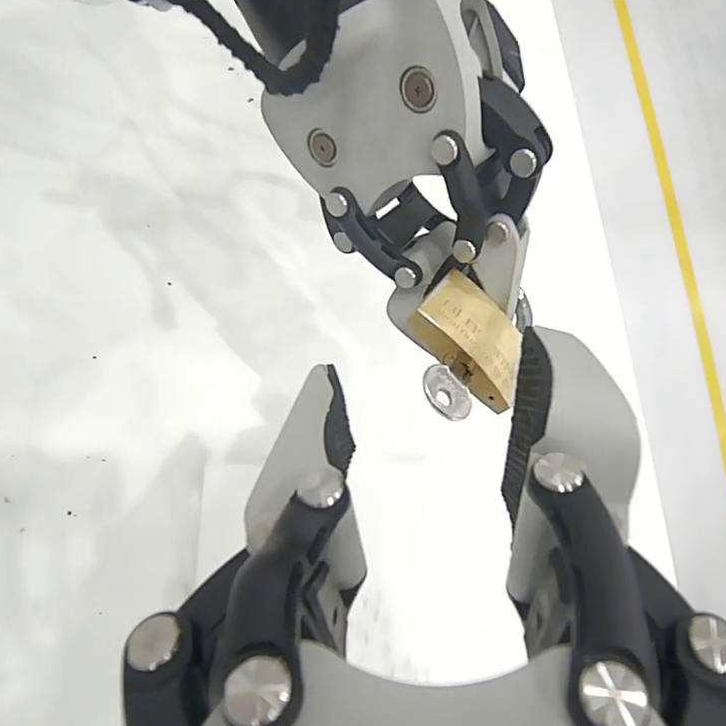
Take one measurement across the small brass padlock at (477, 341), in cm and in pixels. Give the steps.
True span ≈ 2.7 cm
Opposite edges: (452, 368), (504, 313)
Span in the image = sqrt((504 - 452)^2 + (368 - 313)^2) = 76 px
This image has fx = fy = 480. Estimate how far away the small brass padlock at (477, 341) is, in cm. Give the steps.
Distance = focal length * true span / span in the image = 480 * 2.7 / 76 = 17.1 cm
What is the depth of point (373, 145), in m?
0.144
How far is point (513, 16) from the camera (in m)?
0.466
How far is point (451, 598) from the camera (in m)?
0.357
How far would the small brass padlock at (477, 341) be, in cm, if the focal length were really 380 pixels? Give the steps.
Distance = focal length * true span / span in the image = 380 * 2.7 / 76 = 13.5 cm
